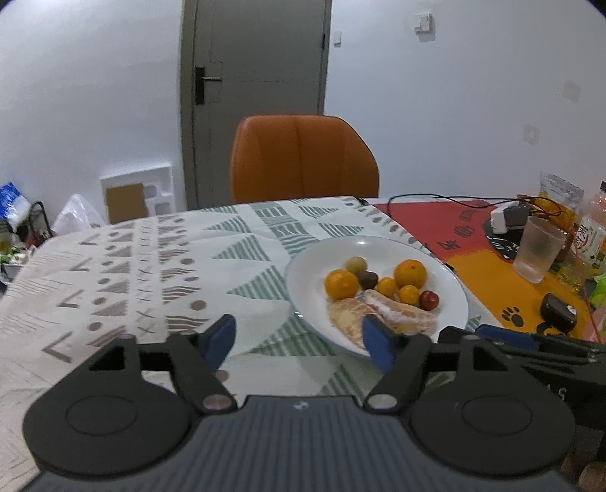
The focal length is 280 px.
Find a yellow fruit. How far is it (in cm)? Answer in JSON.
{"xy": [341, 284], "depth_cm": 29.8}
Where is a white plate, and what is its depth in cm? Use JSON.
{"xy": [308, 268], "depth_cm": 32.9}
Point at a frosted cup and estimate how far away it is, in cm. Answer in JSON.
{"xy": [541, 243], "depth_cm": 34.4}
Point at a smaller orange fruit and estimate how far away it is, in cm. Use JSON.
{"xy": [386, 286], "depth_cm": 31.5}
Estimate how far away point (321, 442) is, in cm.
4.7
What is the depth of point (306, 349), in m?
0.259
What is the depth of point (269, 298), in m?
0.315
